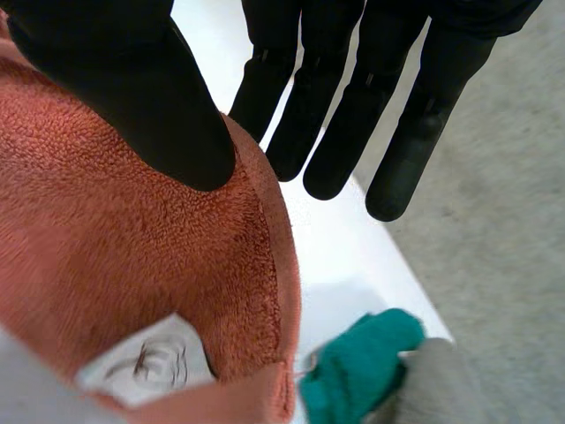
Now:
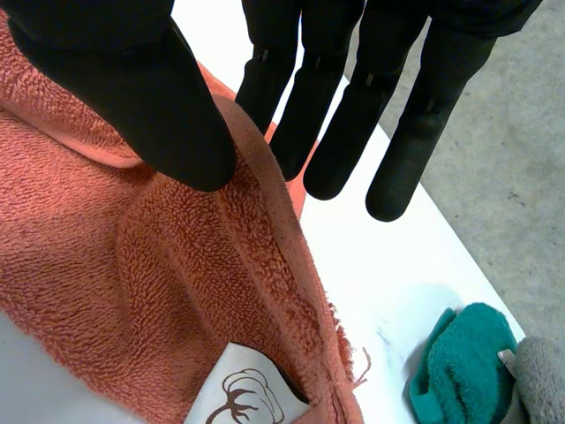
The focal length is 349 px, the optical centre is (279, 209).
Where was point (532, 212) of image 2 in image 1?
[463, 229]
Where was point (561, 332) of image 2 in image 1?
[487, 345]
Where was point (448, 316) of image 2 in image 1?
[365, 319]
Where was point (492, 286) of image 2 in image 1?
[427, 300]
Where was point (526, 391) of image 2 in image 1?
[404, 381]
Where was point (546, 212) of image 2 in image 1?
[476, 230]
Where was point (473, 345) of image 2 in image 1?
[372, 342]
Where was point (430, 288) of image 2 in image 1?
[353, 293]
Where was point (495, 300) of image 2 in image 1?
[429, 312]
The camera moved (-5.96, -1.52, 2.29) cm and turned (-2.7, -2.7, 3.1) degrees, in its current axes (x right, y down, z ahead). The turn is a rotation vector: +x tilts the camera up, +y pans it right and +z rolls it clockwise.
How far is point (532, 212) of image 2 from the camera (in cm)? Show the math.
Match in image 1: (463, 229)
Lens distortion: small
With the camera's turn undone = (463, 229) rotated by (2.7, 2.7, -3.1) degrees = (485, 202)
Parallax in x = 485 - 532 = -47 px
Pixels from centre = 485 - 279 = 206 px
Depth = (focal length · move right - pixels from centre · move ahead) / parallax = (349 · (-5.96) - 206 · 2.29) / (-47) = (-2080.04 - 471.74) / (-47) = -2551.78 / (-47) = 54.3 cm
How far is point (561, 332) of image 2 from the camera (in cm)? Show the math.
Match in image 1: (487, 345)
Lens distortion: small
With the camera's turn undone = (487, 345) rotated by (2.7, 2.7, -3.1) degrees = (513, 318)
Parallax in x = 513 - 561 = -48 px
Pixels from centre = 513 - 279 = 234 px
Depth = (focal length · move right - pixels from centre · move ahead) / parallax = (349 · (-5.96) - 234 · 2.29) / (-48) = (-2080.04 - 535.86) / (-48) = -2615.9 / (-48) = 54.5 cm
